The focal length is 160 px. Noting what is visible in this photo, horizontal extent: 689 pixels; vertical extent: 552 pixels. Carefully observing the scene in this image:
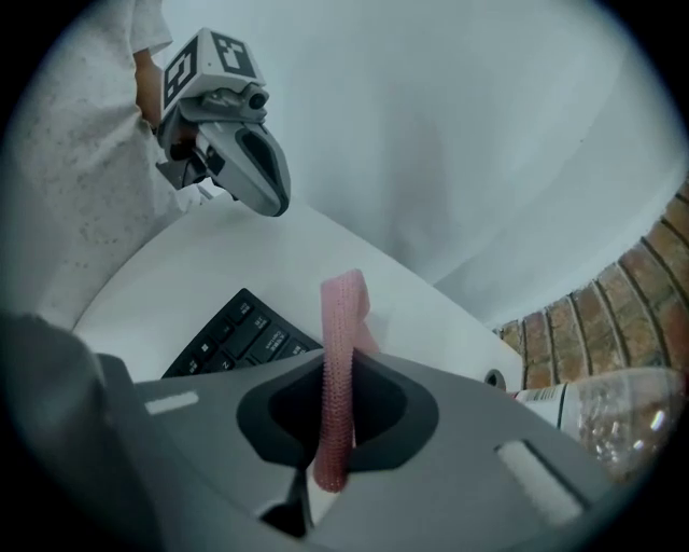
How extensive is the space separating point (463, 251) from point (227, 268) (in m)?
0.388

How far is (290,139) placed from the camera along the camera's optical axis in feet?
1.037

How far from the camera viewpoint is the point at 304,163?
0.340 metres

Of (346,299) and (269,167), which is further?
(269,167)

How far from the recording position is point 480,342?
189 mm

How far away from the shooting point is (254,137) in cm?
12.6

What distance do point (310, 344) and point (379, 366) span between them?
6.1 cm

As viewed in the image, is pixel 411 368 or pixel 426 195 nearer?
pixel 411 368

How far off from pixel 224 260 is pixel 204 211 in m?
0.109

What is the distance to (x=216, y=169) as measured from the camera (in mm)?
100

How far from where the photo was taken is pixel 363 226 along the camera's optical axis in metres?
0.373

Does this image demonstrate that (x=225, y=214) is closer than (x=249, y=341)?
No

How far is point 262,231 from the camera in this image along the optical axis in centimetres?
19.8

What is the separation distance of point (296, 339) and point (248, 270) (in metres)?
0.100

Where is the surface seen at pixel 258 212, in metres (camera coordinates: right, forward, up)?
(-0.080, 0.135, 0.053)

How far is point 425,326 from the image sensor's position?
18.3cm

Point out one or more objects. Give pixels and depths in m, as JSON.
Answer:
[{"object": "pink cloth", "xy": [342, 355], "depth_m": 0.084}]

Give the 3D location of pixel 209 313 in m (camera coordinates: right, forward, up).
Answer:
(-0.134, 0.129, -0.042)
